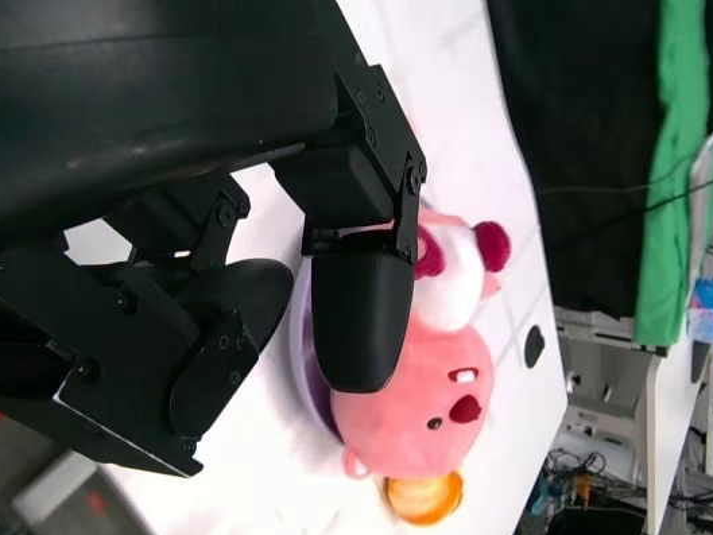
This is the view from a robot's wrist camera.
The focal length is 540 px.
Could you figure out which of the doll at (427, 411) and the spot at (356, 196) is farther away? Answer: the doll at (427, 411)
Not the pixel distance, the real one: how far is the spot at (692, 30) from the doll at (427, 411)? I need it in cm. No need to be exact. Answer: about 77 cm
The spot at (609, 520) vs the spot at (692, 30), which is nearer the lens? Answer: the spot at (692, 30)
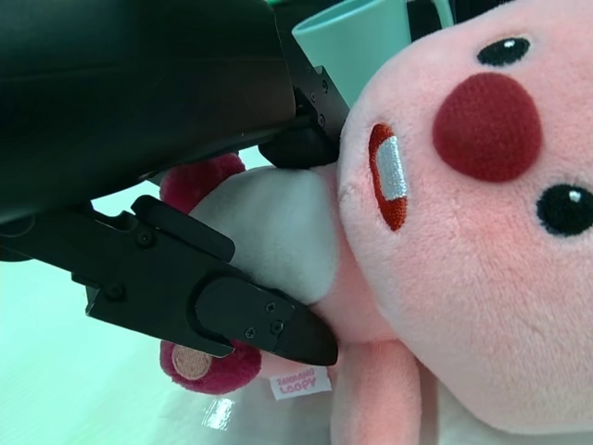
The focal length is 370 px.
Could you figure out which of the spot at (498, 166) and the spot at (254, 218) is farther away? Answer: the spot at (254, 218)
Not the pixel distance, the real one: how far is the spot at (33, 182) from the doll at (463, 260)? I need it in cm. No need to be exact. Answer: about 8 cm
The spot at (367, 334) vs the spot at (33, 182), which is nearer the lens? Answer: the spot at (33, 182)
